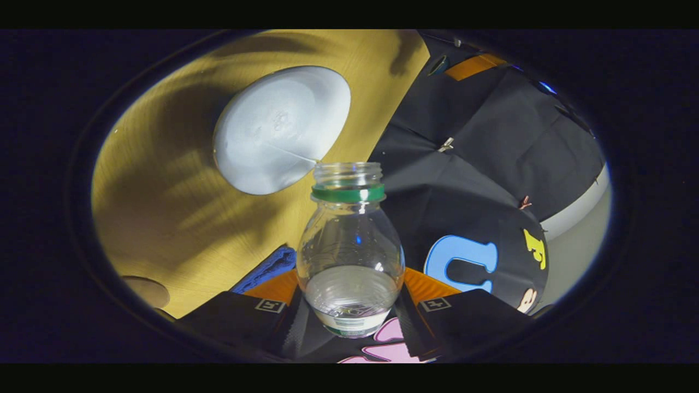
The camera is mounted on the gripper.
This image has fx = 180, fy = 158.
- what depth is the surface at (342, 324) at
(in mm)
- Somewhere near 89 mm.
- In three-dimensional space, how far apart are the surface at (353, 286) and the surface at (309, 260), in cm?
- That's roughly 2.9 cm.
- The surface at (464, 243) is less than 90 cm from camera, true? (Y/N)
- Y
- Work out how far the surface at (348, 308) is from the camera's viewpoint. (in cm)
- Somewhere near 8.4 cm.
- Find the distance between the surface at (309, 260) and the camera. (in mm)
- Somewhere near 89 mm.
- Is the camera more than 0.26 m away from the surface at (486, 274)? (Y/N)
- Y
